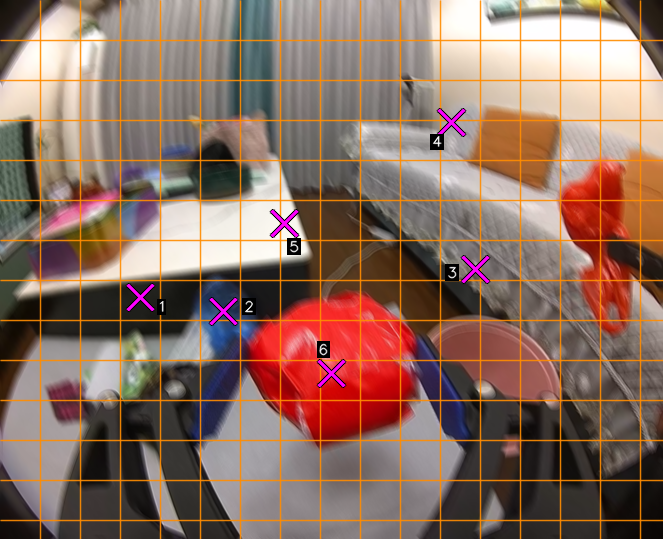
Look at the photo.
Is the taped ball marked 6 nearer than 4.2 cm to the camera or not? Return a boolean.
False
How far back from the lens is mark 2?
27 cm
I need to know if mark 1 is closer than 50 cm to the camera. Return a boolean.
True
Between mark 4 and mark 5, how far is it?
174 cm
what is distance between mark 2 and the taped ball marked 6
21 cm
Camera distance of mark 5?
38 cm
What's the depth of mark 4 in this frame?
147 cm
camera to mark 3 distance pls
66 cm
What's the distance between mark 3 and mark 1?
78 cm
